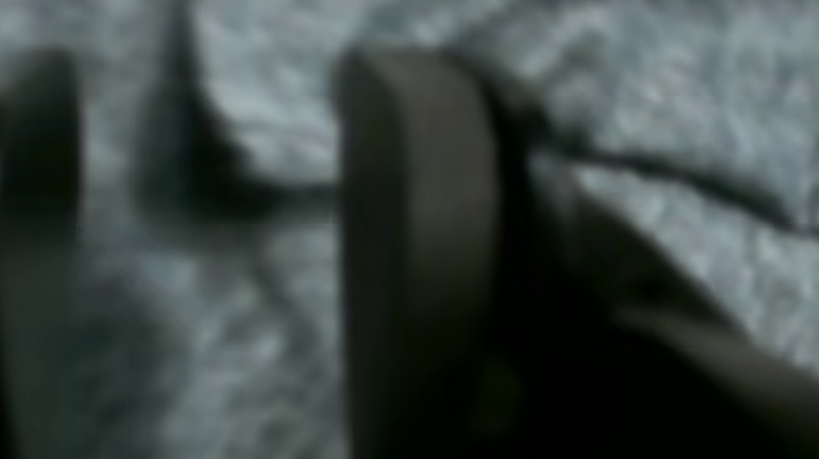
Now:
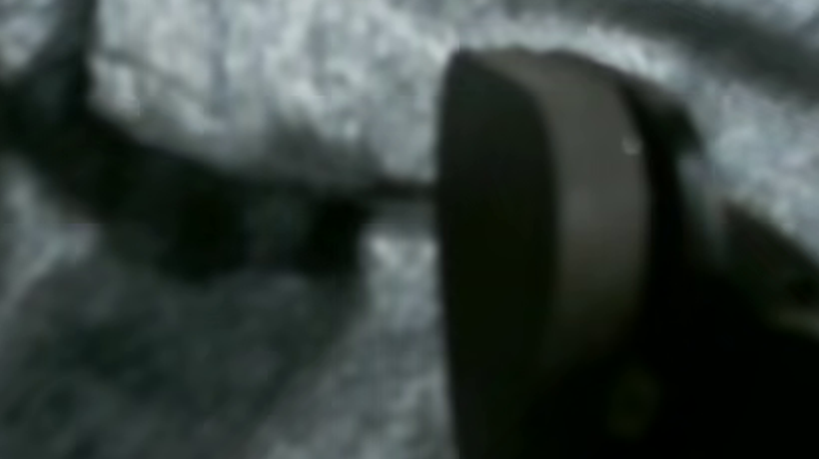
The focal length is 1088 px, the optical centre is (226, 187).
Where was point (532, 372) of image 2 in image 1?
on the gripper
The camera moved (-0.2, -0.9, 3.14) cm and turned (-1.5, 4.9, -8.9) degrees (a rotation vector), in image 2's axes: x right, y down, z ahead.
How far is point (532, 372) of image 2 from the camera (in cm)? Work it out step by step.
In image 1: it moves with the camera, so can't triangulate
Depth ≈ 8.5 cm
